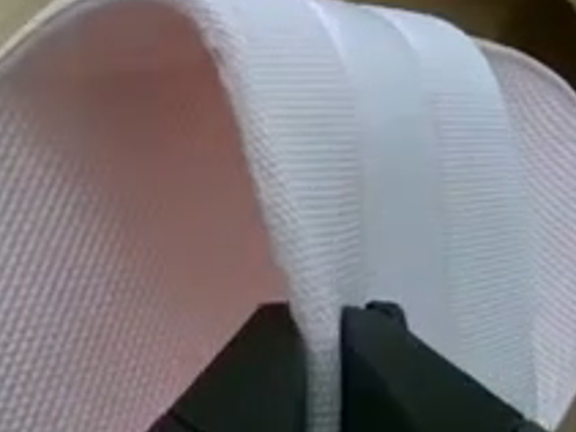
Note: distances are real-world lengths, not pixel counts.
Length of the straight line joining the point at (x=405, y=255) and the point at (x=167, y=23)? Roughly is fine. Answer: 0.05 m
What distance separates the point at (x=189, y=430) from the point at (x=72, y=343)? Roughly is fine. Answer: 0.07 m
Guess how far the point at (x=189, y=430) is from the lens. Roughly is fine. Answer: 0.07 m
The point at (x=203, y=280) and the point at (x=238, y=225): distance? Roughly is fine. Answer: 0.01 m
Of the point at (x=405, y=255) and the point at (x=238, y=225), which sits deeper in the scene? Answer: the point at (x=238, y=225)
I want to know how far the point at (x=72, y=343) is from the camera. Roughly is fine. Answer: 0.14 m
